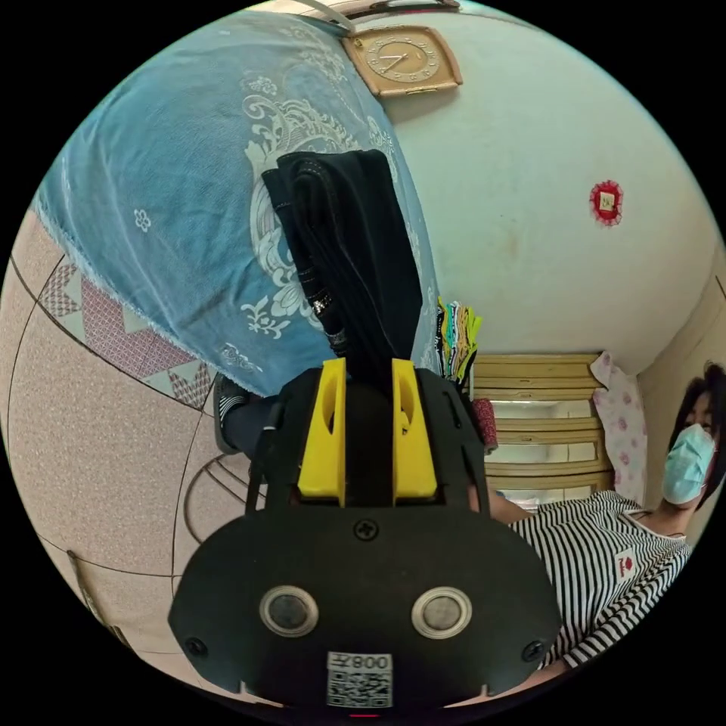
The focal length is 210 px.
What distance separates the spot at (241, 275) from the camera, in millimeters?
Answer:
223 mm.
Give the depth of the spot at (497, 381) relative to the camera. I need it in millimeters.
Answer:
2034 mm.
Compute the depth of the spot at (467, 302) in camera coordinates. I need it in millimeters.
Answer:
1663 mm.
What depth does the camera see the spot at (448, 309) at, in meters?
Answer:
1.499 m.
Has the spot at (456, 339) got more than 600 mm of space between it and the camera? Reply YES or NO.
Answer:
YES.
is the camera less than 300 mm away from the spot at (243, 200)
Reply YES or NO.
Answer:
YES.
